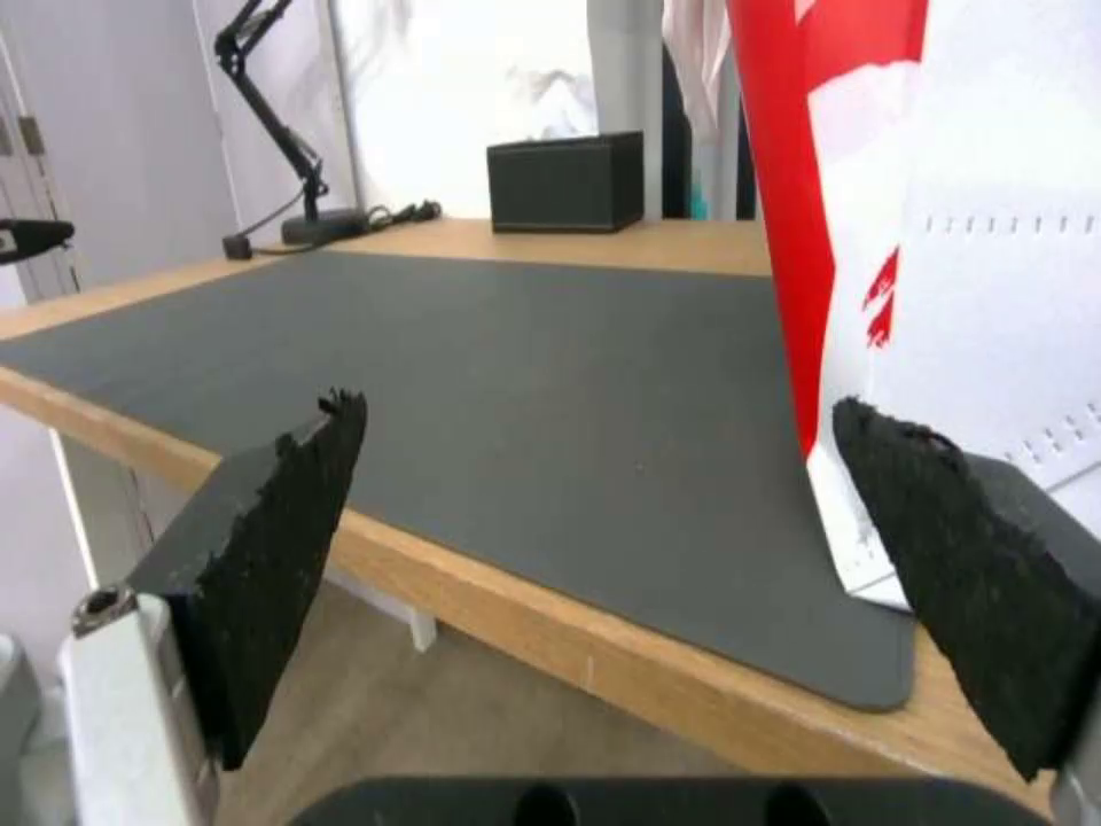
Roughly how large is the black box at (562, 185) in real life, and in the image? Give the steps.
Physical size ~ 22.8 cm
Opposite edges: (489, 191), (643, 180)
Apparent size = sqrt((643 - 489)**2 + (191 - 180)**2) = 154 px
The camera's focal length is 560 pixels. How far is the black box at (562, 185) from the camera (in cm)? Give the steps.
Depth = focal length * physical size / apparent size = 560 * 22.8 / 154 = 82.9 cm
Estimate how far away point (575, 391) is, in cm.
38.9
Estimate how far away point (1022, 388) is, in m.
0.171
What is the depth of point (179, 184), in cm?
117.3
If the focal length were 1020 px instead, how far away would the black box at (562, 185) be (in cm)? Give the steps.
Depth = focal length * physical size / apparent size = 1020 * 22.8 / 154 = 151.0 cm
